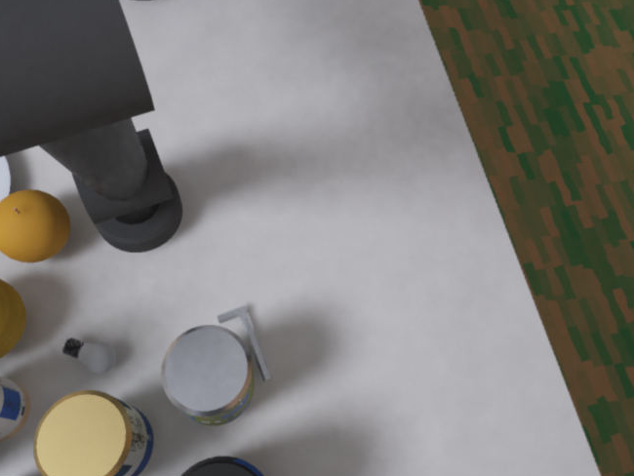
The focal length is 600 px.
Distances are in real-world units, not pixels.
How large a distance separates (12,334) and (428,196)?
1.473ft

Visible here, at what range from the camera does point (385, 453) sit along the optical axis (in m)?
0.59

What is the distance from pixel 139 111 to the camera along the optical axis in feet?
0.82

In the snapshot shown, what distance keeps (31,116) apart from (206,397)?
1.032 feet

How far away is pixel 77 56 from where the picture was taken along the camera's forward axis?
0.21 m

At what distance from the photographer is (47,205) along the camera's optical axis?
1.919 feet

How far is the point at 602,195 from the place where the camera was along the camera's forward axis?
4.702ft

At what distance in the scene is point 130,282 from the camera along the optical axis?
24.62 inches

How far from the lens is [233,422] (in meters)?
0.58

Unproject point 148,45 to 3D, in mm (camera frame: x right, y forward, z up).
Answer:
(-207, 732, 237)

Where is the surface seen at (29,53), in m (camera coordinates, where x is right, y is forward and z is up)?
(-0.101, 0.209, 0.065)

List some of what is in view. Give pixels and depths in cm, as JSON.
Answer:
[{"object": "bulb", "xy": [92, 354], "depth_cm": 56.9}, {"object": "hex key", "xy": [251, 337], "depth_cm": 60.7}, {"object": "can", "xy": [209, 375], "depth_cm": 49.2}]

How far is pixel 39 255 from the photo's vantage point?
23.11 inches

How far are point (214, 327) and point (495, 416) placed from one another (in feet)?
0.99
